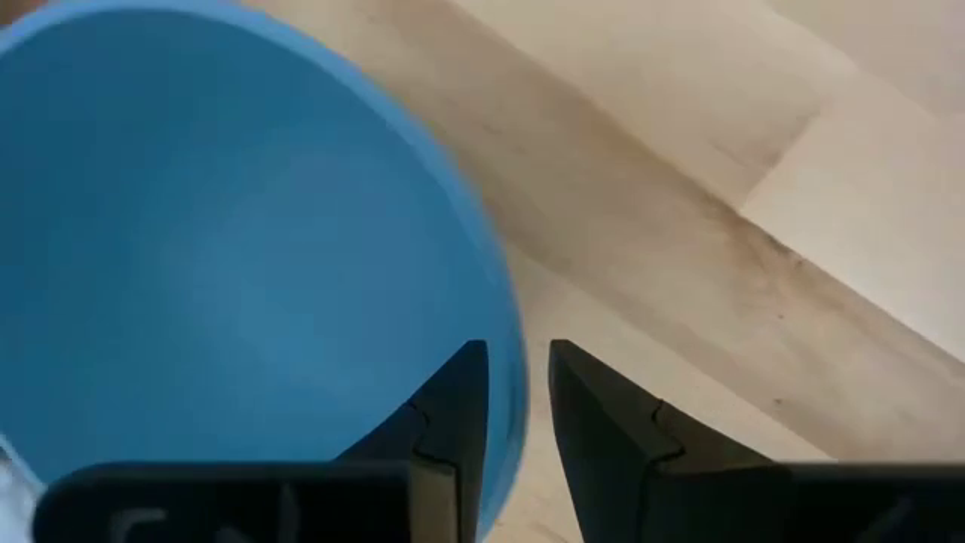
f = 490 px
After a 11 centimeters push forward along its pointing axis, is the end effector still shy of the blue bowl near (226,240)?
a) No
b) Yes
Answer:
a) No
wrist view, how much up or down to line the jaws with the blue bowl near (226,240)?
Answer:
1.0 centimeters up
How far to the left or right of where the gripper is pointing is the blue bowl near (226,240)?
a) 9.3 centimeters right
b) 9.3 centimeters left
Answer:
b) 9.3 centimeters left
